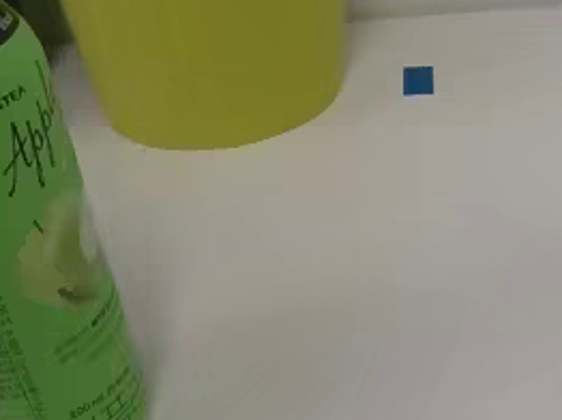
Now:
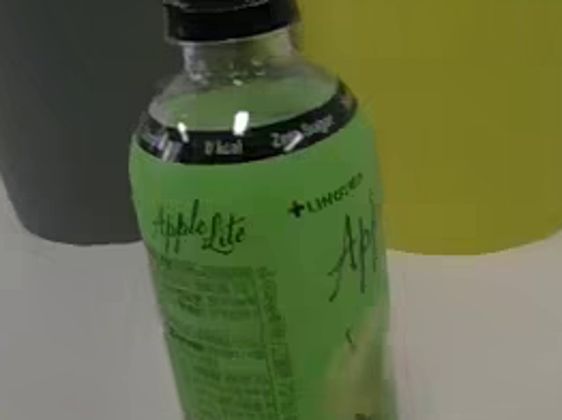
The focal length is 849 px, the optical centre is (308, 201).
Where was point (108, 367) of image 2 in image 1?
out of view
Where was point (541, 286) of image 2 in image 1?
[291, 169]
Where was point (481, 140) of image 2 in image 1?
[225, 41]
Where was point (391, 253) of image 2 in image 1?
[161, 152]
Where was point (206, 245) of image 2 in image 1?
out of view
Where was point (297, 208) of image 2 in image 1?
out of view
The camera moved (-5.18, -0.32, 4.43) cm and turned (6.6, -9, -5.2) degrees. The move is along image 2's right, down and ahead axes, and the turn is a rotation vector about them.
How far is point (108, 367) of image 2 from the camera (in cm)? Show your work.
Match in image 1: out of view, so can't triangulate
Depth ≈ 38.8 cm
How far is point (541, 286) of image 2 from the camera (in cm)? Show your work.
Match in image 1: (291, 169)
Lens distortion: small
Without the rotation = (291, 169) rotated by (-6.6, 9, 5.2) degrees = (424, 272)
Shift in x = 424 − 541 = -117 px
Pixels from centre = 424 − 308 = 116 px
Depth = (focal length × move right − pixels from centre × move ahead) / shift = (849 × (-5.18) − 116 × 4.43) / (-117) = (-4397.82 − 513.88) / (-117) = -4911.7 / (-117) = 42.0 cm
